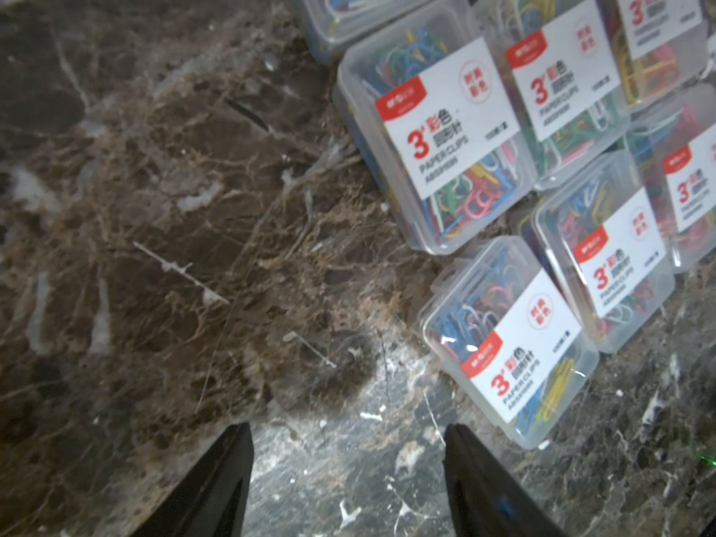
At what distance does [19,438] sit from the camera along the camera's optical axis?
0.294 feet

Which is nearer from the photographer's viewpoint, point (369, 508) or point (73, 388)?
point (73, 388)

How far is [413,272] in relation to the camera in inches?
5.09

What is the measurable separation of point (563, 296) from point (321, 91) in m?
0.128

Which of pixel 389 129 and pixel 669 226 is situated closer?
pixel 389 129

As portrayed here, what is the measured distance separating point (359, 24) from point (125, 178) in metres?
0.088

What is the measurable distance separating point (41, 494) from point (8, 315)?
5.5cm

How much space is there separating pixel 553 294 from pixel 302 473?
12.0cm

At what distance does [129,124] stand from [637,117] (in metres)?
0.202

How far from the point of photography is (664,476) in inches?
7.62

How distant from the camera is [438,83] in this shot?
0.099m

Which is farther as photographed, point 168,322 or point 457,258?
point 457,258

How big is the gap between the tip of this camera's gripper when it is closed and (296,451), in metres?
0.036

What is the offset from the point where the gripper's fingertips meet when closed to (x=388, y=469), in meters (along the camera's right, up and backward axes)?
(0.017, -0.032, -0.037)

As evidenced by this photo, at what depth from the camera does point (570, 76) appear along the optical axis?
0.115 meters

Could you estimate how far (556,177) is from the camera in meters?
0.123

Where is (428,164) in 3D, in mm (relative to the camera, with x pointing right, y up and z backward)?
(23, 32, -99)

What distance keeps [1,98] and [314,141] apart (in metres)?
0.092

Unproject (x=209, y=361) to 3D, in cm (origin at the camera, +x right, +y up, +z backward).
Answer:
(-5.3, -3.1, -10.6)

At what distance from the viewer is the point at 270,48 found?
0.105 m

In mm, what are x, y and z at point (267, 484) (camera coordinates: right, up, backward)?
(-35, -78, -115)

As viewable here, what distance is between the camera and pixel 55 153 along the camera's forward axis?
0.088m

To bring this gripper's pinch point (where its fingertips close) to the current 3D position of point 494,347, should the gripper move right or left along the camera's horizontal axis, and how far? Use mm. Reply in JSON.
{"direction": "right", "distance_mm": 54}

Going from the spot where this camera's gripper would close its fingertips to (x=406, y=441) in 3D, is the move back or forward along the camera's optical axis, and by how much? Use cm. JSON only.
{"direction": "forward", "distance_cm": 3.8}

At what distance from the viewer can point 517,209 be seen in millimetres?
144
